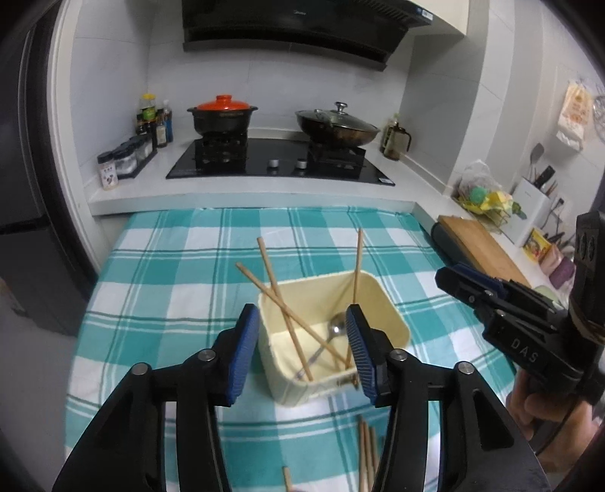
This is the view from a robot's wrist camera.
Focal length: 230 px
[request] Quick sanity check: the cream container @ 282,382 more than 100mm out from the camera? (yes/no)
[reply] Yes
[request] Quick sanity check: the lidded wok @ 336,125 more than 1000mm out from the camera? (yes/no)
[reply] No
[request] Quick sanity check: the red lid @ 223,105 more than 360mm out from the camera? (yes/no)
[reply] Yes
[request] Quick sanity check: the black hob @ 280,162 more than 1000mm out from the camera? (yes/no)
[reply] No
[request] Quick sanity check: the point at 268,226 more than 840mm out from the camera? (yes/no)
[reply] No
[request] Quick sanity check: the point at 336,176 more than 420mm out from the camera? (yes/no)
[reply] Yes
